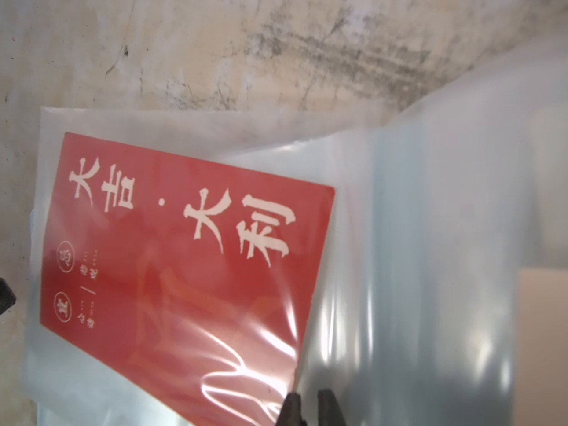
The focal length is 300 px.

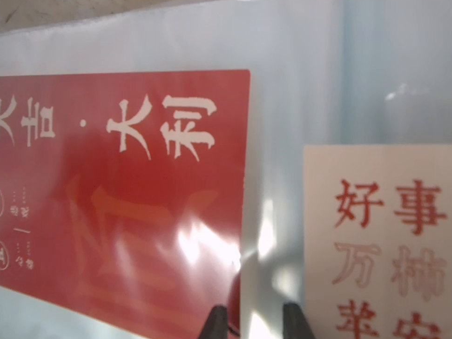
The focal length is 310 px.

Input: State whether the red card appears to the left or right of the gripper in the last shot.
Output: left
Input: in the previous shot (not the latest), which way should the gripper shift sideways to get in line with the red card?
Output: left
